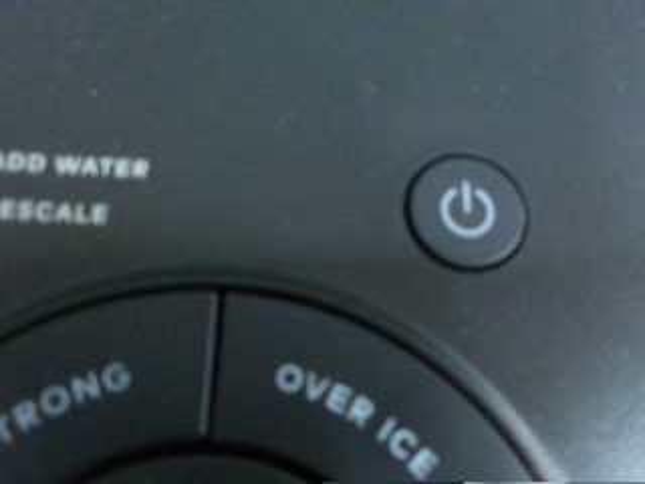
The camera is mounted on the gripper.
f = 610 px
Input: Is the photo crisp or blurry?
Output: The photo is somewhat blurry, with soft edges on the lettering.
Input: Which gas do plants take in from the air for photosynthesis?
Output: Plants take in carbon dioxide for photosynthesis.
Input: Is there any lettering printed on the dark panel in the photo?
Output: Yes, there is pale lettering printed on it.
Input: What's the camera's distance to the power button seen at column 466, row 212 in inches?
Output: 2.4 in
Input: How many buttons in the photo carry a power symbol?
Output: Just one button carries a power symbol.
